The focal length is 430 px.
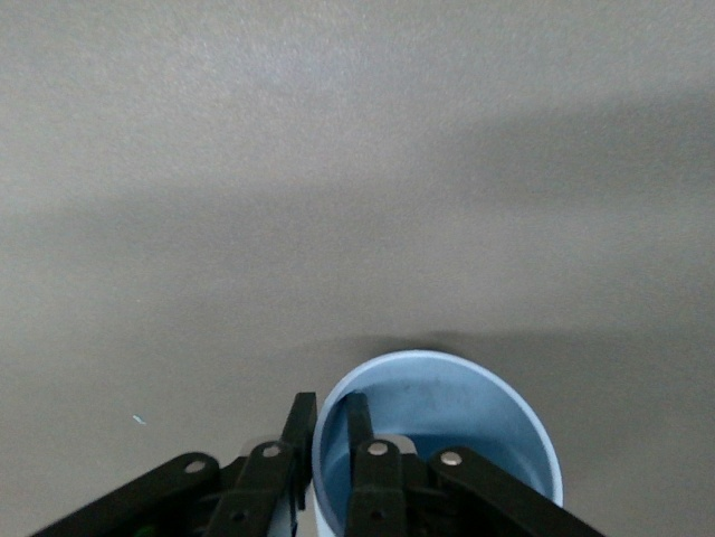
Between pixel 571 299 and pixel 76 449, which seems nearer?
pixel 571 299

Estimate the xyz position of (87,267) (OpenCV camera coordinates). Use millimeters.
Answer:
(-137, -3, 215)

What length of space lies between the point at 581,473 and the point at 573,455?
0.42 inches

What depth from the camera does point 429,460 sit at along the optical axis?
0.113 metres

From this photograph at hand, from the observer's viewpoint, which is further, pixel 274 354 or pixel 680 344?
pixel 274 354

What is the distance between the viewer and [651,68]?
134 millimetres

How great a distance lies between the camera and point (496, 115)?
0.149 meters

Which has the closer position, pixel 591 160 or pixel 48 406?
pixel 591 160

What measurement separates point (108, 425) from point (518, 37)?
28.7cm

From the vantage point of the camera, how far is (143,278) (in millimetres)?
209

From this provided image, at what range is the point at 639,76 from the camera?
0.444ft

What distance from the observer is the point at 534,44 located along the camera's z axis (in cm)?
13.9

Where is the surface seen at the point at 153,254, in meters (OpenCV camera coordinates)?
(-0.098, -0.009, 0.203)

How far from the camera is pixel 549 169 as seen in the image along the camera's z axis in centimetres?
15.1

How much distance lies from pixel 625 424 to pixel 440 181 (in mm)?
128

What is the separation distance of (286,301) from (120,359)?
10.9 cm

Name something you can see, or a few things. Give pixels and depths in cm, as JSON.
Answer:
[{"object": "cup", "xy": [446, 420], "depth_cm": 18.6}]

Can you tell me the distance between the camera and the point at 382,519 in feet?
0.278
